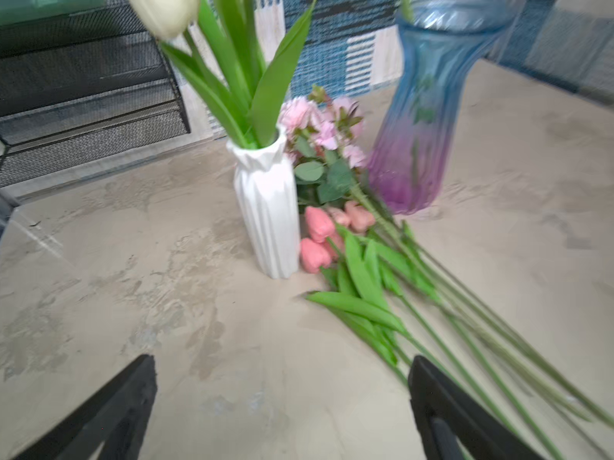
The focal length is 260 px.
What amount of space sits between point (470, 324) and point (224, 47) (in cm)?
33.4

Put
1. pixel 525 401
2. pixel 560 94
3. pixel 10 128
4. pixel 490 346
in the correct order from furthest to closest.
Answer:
pixel 560 94 → pixel 10 128 → pixel 490 346 → pixel 525 401

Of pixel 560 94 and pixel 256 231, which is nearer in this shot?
pixel 256 231

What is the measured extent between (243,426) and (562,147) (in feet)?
2.015

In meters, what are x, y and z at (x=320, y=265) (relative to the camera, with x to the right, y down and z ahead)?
(0.015, 0.040, 0.324)

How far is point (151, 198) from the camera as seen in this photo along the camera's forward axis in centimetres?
44.9

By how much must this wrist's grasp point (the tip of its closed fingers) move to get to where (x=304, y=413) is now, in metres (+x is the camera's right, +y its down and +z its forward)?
(0.005, 0.115, 0.155)

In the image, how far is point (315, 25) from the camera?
519 millimetres

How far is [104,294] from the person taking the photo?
33.4cm

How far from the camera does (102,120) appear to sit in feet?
1.373

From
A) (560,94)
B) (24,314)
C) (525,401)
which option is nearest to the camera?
(525,401)

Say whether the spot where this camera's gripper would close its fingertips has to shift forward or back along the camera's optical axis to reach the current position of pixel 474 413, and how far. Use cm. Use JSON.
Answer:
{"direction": "back", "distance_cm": 1.7}

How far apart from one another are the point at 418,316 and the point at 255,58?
0.286 meters

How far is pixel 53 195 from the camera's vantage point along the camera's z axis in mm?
474

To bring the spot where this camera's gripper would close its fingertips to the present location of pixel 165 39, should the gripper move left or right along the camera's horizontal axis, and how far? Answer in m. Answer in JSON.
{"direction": "left", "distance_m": 0.069}

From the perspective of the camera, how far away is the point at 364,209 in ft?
1.162

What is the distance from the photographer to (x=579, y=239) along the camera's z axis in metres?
0.359

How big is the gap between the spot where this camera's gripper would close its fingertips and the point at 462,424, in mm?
55

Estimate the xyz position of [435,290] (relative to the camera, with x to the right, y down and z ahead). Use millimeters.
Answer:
(141, 63, 303)

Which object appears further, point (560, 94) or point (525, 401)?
point (560, 94)

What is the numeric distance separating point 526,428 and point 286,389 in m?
0.210

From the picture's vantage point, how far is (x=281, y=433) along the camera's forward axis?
0.242 m

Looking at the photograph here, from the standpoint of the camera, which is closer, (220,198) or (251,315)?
(251,315)

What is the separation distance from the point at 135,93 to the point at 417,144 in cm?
46.6

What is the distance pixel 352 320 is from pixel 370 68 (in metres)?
0.593

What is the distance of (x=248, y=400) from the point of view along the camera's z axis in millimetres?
257

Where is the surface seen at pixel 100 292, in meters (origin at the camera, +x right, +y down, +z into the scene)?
(-0.287, 0.082, 0.336)
